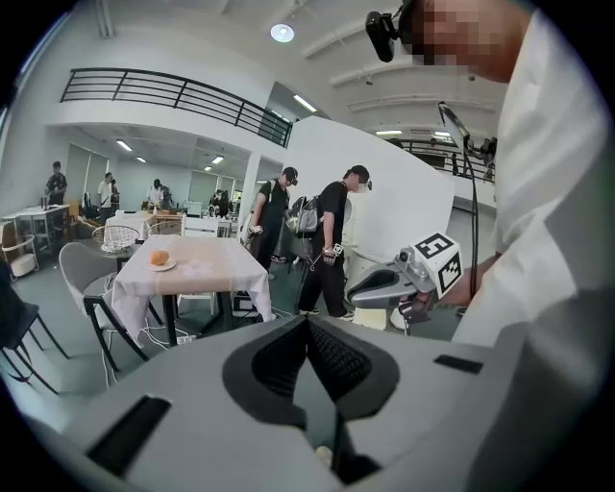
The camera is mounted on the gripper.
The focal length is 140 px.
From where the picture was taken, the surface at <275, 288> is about 2.1 m away.
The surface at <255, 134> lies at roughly 3.1 m from the camera.
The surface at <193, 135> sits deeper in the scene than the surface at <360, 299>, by 2.0 m.
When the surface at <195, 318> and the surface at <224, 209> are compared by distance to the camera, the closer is the surface at <195, 318>.
